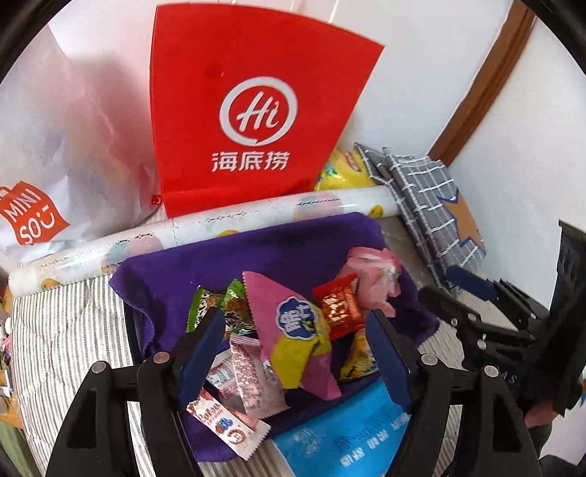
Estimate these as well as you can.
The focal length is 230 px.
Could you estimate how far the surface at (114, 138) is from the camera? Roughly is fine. The distance from the camera to the surface at (114, 138) is 198 millimeters.
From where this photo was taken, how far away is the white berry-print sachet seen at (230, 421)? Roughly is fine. The z-distance from the camera to the white berry-print sachet seen at (230, 421) is 135 millimeters.
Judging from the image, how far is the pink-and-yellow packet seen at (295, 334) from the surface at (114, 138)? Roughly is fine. The direct distance between the pink-and-yellow packet seen at (295, 334) and the surface at (114, 138) works out to 289 millimeters.
